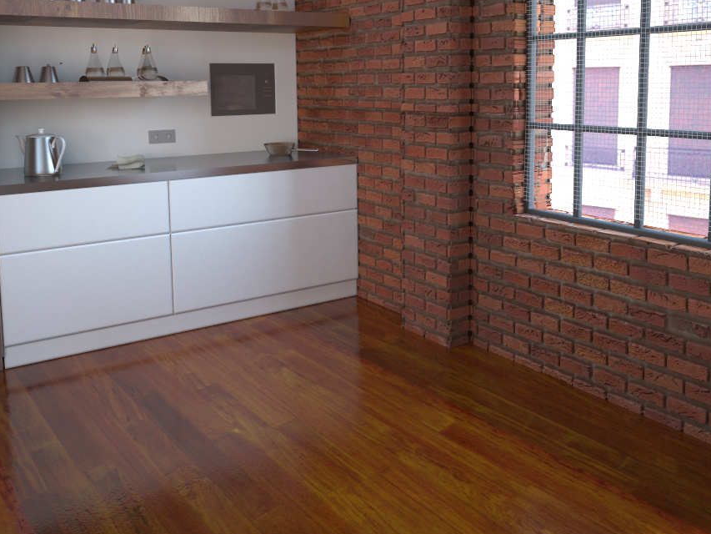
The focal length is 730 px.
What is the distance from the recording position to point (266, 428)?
9.62ft

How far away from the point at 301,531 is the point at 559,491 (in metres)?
0.84

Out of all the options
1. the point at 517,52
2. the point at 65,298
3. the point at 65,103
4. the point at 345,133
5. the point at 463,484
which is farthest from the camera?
the point at 345,133

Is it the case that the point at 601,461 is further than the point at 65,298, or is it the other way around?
the point at 65,298

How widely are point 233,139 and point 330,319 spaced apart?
4.51 feet

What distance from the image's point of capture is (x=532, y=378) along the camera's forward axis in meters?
3.35

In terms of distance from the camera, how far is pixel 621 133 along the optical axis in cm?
289

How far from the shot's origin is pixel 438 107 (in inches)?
137

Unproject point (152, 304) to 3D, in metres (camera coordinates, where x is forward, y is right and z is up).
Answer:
(3.85, -1.05, -0.19)

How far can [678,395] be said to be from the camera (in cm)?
285

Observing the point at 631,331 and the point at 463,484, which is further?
the point at 631,331

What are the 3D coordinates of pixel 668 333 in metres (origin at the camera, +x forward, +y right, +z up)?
(2.84, 1.19, -0.25)

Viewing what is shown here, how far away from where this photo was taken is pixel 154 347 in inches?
149

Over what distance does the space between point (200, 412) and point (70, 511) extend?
72 centimetres

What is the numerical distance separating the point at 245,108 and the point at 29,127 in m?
1.31

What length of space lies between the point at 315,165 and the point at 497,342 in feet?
4.73

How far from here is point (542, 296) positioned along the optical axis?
3337mm

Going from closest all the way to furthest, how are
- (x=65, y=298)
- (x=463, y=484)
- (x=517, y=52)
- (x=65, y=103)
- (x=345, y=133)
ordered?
(x=463, y=484) < (x=517, y=52) < (x=65, y=298) < (x=65, y=103) < (x=345, y=133)

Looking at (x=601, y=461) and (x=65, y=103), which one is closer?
(x=601, y=461)

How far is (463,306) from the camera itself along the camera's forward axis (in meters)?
3.72

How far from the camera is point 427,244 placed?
3729 millimetres

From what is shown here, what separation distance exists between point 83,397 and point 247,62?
2.35 meters

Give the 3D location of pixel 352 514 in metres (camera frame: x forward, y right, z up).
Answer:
(2.38, -0.01, -0.75)
